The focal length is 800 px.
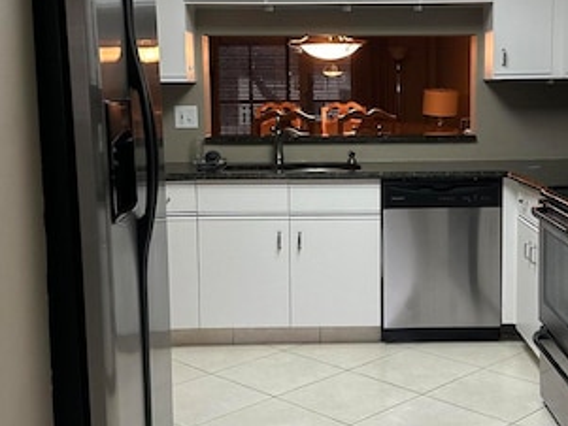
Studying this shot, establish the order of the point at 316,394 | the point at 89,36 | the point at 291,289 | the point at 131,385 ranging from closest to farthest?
the point at 89,36
the point at 131,385
the point at 316,394
the point at 291,289

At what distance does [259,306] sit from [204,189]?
0.67 meters

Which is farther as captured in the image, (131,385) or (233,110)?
(233,110)

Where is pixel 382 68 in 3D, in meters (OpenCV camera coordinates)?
(0.58, -0.85, 4.64)

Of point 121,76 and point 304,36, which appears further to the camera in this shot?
point 304,36

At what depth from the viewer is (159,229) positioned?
2.75m

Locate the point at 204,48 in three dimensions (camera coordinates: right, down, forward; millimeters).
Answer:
(-449, -947, 4604)

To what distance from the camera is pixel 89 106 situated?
201cm

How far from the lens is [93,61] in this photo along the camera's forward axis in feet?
6.59

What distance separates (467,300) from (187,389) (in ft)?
4.90

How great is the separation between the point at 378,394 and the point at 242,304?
39.3 inches

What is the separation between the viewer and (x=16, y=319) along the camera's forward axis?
1.90m

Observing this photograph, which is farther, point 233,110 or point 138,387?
point 233,110

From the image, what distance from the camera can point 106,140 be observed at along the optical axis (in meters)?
2.08

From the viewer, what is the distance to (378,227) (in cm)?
410

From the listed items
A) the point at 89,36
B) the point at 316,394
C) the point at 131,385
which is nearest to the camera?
the point at 89,36

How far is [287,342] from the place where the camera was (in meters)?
4.29

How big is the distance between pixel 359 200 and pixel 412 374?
914 millimetres

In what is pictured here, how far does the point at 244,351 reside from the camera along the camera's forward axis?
13.7ft

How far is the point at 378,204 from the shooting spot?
4.08m

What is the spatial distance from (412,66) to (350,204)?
109cm

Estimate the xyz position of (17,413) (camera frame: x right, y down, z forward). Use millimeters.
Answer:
(-607, 460, 1909)

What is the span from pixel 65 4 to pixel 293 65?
273 centimetres
